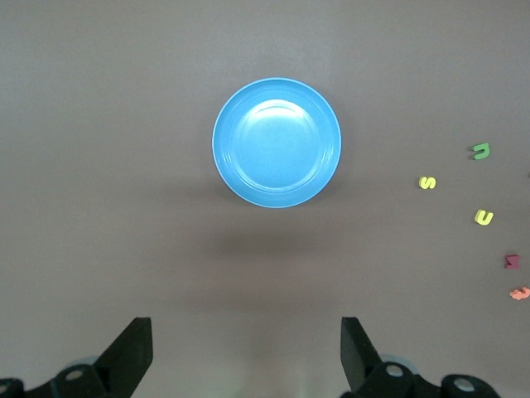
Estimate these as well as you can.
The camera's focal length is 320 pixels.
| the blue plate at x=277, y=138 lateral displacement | 2.5 cm right. |
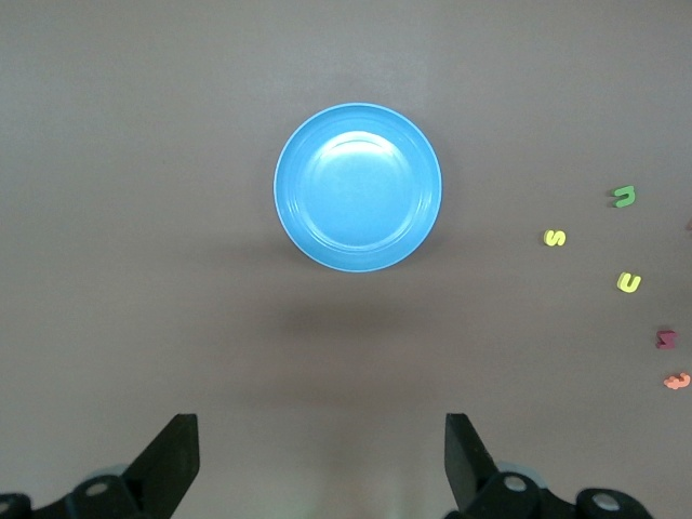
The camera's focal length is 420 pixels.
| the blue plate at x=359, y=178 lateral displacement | 2.2 cm right. |
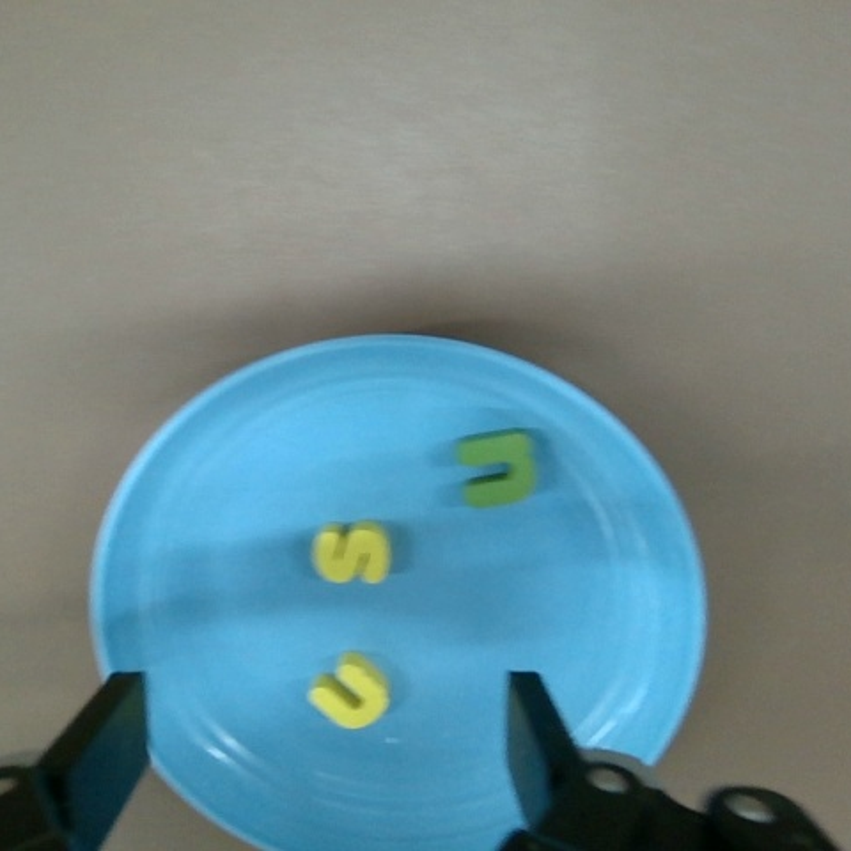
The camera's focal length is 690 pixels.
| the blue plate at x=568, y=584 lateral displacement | 7.7 cm right. |
